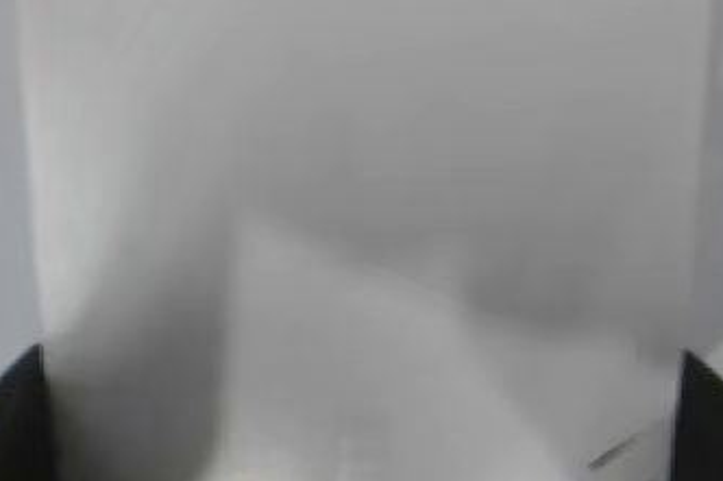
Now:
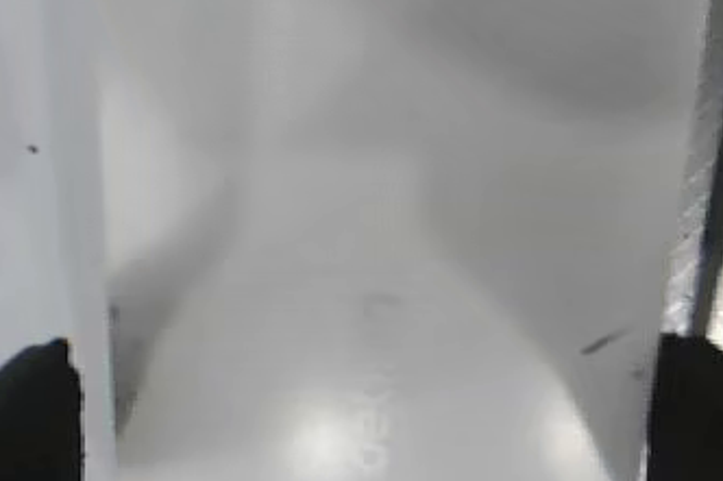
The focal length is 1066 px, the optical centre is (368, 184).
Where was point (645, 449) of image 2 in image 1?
on the gripper
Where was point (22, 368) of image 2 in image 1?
on the gripper
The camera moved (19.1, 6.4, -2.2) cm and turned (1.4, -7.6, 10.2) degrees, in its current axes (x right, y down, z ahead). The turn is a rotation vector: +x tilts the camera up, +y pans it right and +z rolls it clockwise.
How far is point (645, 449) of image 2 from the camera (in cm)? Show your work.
Match in image 1: it moves with the camera, so can't triangulate
Depth by eye ≈ 11.5 cm
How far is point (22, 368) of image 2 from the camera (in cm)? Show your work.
Match in image 1: it moves with the camera, so can't triangulate
Depth by eye ≈ 10.8 cm
